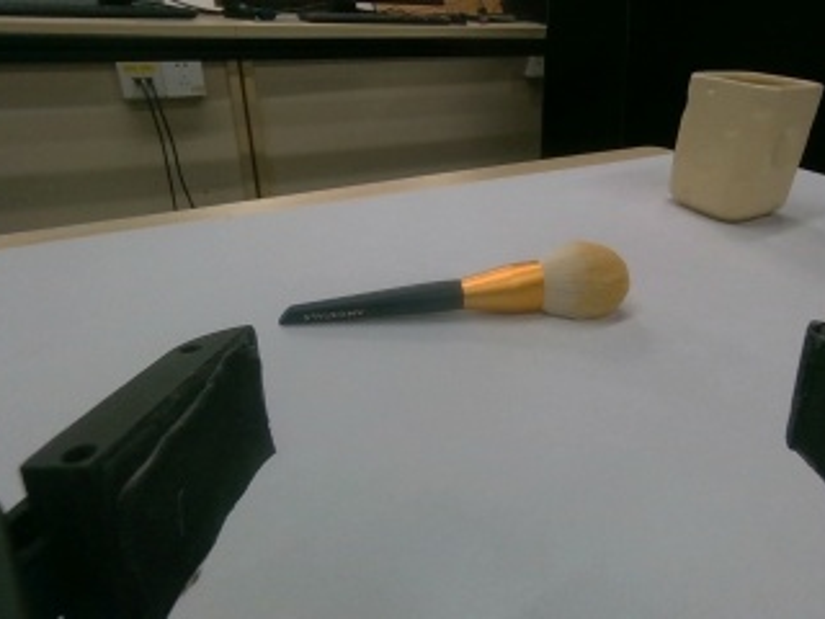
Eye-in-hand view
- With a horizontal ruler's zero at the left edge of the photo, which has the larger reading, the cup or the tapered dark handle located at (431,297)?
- the cup
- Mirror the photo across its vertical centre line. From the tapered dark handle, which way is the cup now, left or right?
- left
